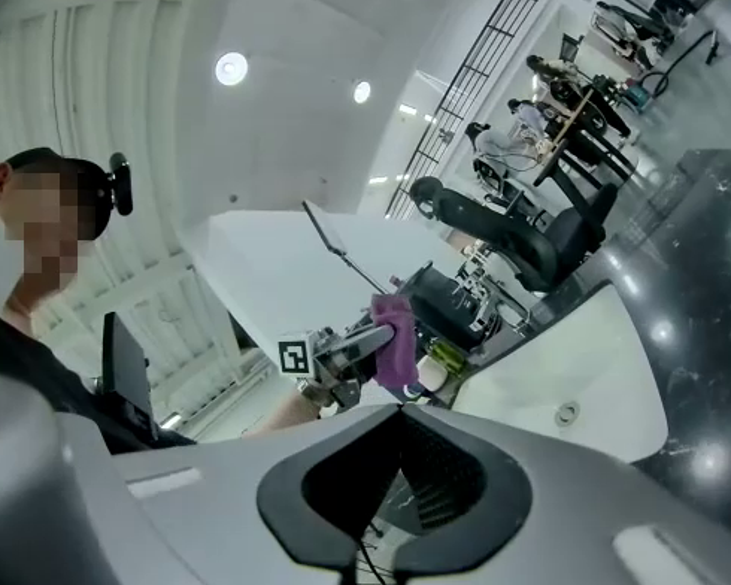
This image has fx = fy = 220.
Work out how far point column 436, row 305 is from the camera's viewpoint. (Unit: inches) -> 78.9 in
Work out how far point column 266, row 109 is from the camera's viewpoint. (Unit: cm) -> 364.2 cm
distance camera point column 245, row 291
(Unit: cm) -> 126.5 cm
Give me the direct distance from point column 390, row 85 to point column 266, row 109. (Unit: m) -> 3.057 m
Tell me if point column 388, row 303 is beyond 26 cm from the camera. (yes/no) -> yes
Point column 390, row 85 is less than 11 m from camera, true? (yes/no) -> yes
